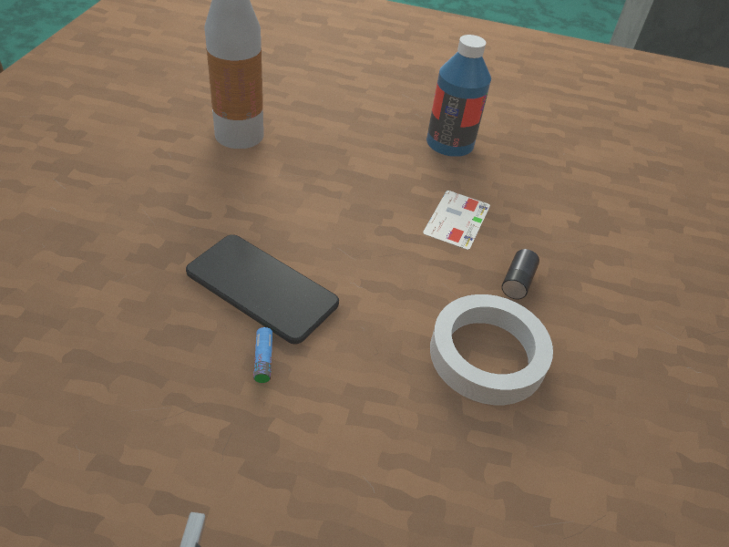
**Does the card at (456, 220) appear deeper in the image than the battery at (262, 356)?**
Yes.

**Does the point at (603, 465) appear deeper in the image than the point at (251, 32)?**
No.

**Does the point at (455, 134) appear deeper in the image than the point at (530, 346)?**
Yes.

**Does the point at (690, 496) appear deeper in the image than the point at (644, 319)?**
No.

